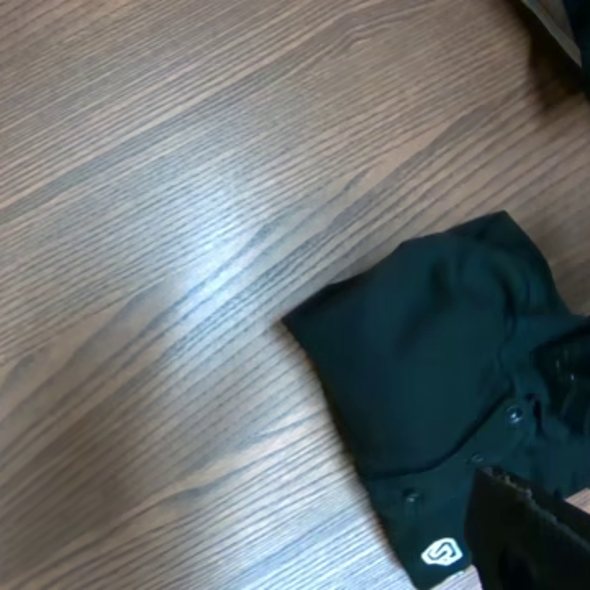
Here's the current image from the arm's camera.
Question: How far apart are the jaw tips and the black cloth at 420,335?
(A) 25.9 cm
(B) 53.5 cm
Answer: A

